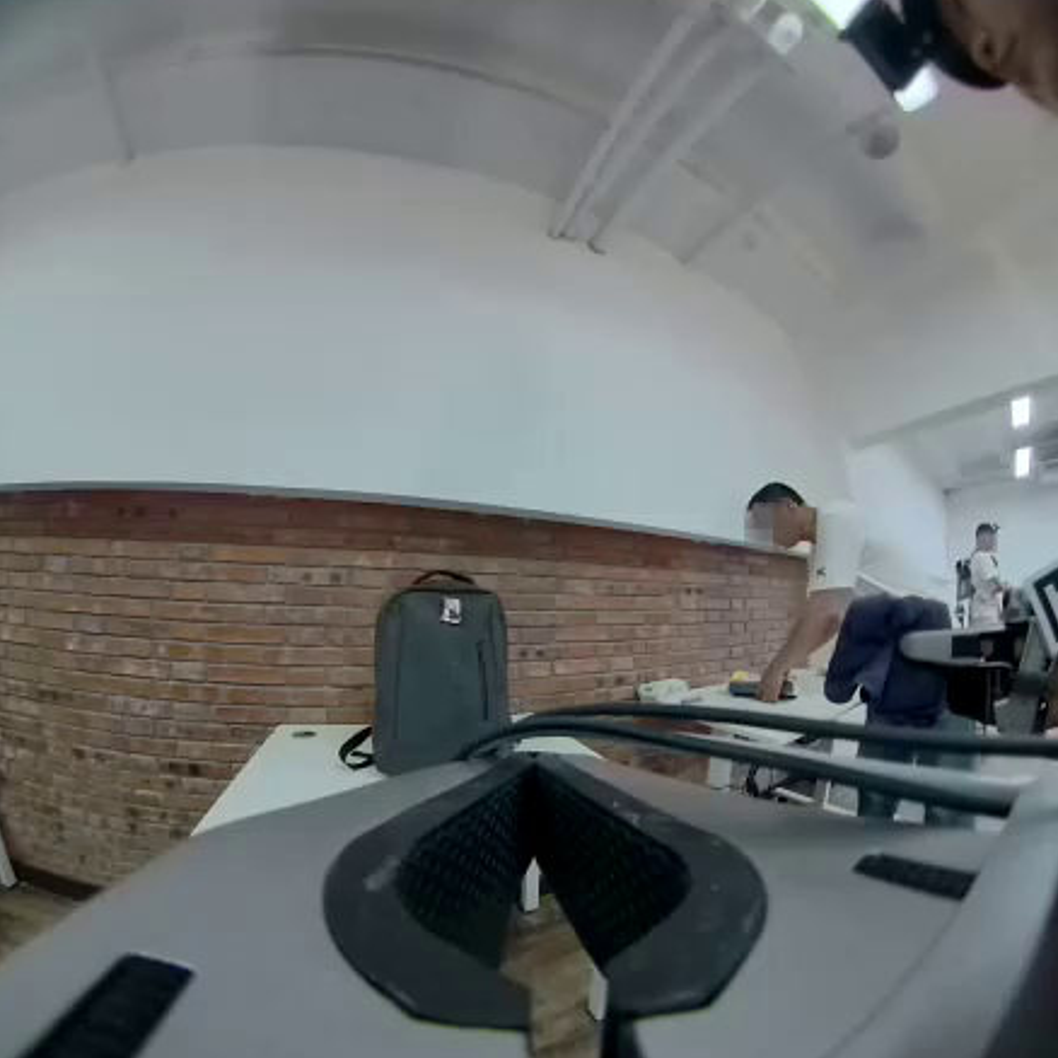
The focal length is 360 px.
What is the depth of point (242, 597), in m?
0.904
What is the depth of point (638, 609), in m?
1.377
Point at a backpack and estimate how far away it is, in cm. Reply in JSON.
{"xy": [440, 665], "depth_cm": 72.2}
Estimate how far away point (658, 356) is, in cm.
130.7
